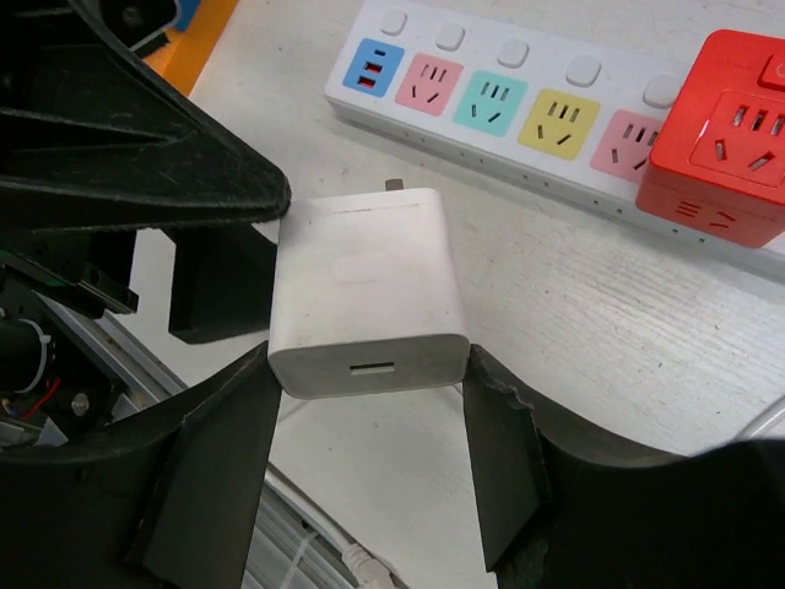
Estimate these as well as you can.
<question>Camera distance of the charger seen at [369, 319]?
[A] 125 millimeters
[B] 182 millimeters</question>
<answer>[A] 125 millimeters</answer>
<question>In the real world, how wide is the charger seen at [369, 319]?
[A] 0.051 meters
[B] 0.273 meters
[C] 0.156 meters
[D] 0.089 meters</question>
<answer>[A] 0.051 meters</answer>
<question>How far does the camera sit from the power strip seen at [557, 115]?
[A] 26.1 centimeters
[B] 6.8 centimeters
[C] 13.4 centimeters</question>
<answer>[A] 26.1 centimeters</answer>
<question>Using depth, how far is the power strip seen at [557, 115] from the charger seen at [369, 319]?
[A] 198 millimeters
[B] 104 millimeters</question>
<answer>[A] 198 millimeters</answer>
